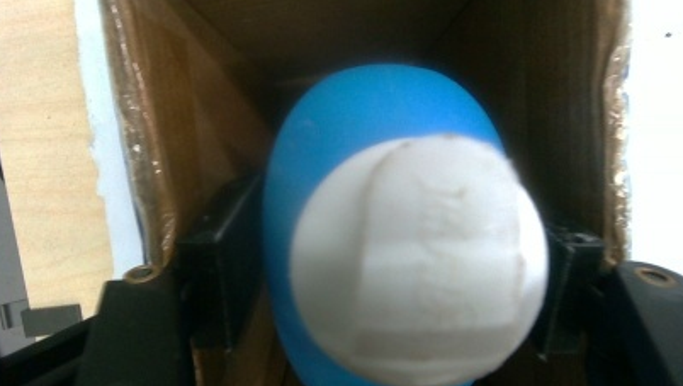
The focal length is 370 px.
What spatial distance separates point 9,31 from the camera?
233 millimetres

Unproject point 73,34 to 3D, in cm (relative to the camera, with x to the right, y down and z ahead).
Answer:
(-17.4, -10.3, 23.2)

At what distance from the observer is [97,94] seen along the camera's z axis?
228mm

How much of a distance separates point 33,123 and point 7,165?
0.035 metres

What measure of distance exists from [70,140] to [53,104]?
26mm

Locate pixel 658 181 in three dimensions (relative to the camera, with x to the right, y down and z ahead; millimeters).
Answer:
(200, -8, 235)

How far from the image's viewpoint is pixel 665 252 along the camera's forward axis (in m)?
0.238

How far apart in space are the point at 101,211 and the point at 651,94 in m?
0.361

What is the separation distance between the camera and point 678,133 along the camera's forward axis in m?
0.232

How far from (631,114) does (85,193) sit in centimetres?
35.5

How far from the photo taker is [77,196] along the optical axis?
0.241 m

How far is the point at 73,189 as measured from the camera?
240 millimetres

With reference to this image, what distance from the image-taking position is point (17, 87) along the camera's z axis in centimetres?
23.5

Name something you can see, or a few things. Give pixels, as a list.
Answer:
- box [357, 26]

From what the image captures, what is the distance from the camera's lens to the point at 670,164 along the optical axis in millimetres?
234
